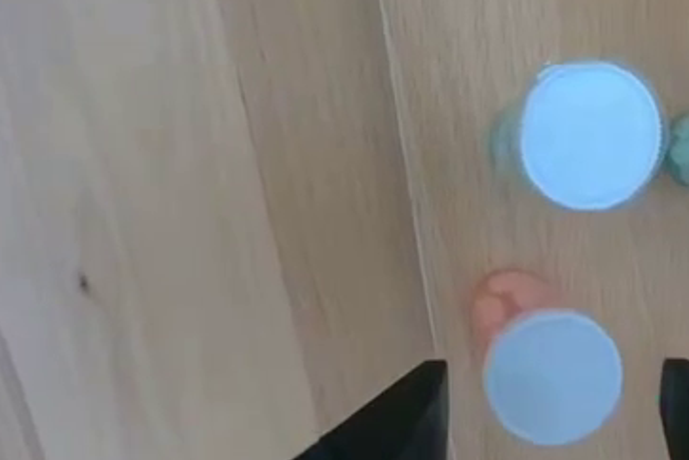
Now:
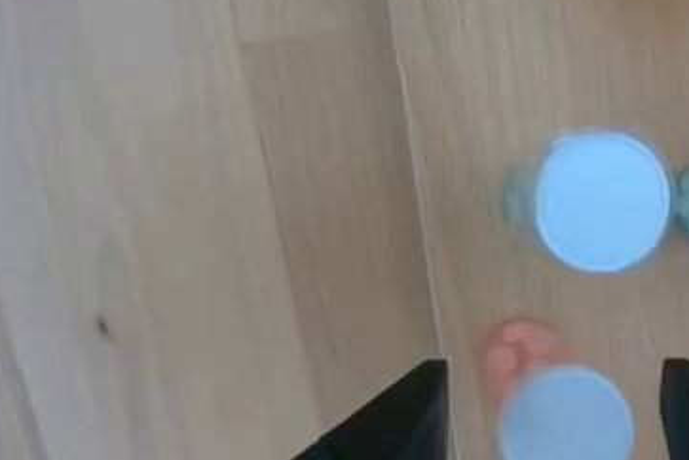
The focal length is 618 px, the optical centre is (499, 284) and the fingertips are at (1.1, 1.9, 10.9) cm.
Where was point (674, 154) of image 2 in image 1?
[667, 95]
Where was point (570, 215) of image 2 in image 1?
[558, 148]
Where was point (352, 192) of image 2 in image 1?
[336, 145]
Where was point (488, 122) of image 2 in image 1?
[474, 62]
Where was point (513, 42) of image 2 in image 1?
out of view
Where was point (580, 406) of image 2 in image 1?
[569, 352]
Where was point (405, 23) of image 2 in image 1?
out of view
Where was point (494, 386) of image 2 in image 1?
[482, 338]
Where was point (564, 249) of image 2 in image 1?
[552, 187]
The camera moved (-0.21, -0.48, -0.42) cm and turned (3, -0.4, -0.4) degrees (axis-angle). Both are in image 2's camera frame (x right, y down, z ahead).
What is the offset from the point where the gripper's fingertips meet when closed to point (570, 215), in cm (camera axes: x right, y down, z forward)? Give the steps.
In image 1: (558, 148)
Lens distortion: small
With the camera's turn undone = (558, 148) rotated by (-3, 0.4, 0.4) degrees = (563, 182)
Shift in y = 182 - 215 = -33 px
Pixels from centre = 182 - 284 = -102 px
Depth = (focal length * move down - pixels from centre * move ahead) / shift = (618 * (-0.48) - (-102) * (-0.42)) / (-33) = (-296.64 - 42.84) / (-33) = -339.48 / (-33) = 10.3 cm
Right of the camera = (x - centre x) * depth / focal length = (570 - 499) * 10.3 / 618 = 1.2 cm
Down from the camera = (y - centre y) * depth / focal length = (215 - 284) * 10.3 / 618 = -1.2 cm
From the fingertips = (right, down, depth) - fingertips = (1.2, -1.2, 10.3) - (1.1, 1.9, 10.9) = (0.1, -3.1, -0.6) cm
Between the fingers? no
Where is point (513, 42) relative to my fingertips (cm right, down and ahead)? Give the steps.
In image 1: out of view, so can't triangulate
Depth by eye ≈ 16.6 cm
Right of the camera = (x - centre x) * depth / focal length = (513 - 499) * 16.6 / 618 = 0.4 cm
Down from the camera = (y - centre y) * depth / focal length = (42 - 284) * 16.6 / 618 = -6.5 cm
From the fingertips = (right, down, depth) - fingertips = (0.4, -6.5, 16.6) - (1.1, 1.9, 10.9) = (-0.7, -8.4, 5.7) cm
Between the fingers? no
